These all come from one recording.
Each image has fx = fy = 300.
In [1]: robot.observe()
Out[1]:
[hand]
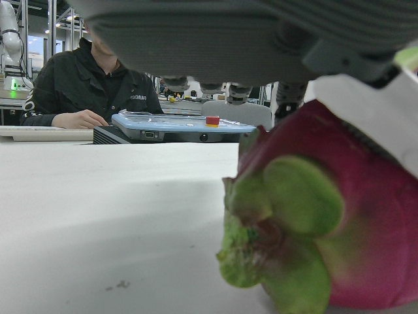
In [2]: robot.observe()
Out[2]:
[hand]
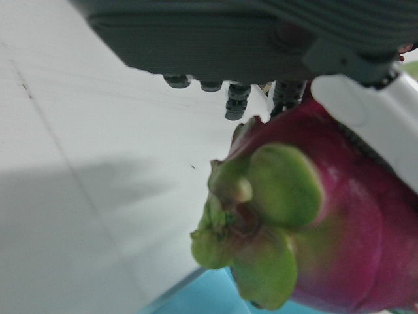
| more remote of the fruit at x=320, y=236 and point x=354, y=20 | fruit at x=320, y=236 |
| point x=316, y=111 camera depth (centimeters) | 11 |
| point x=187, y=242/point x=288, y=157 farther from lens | point x=187, y=242 |
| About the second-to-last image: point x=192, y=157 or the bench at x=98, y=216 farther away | point x=192, y=157 |
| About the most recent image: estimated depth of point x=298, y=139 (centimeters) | 10 |
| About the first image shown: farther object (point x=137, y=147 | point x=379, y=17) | point x=137, y=147 |
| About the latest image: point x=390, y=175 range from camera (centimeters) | 10 |
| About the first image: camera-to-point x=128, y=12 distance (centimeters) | 8 |
